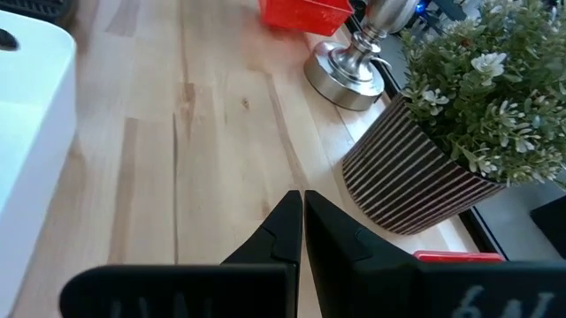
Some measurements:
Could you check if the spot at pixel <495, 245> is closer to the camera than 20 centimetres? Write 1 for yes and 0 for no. 0
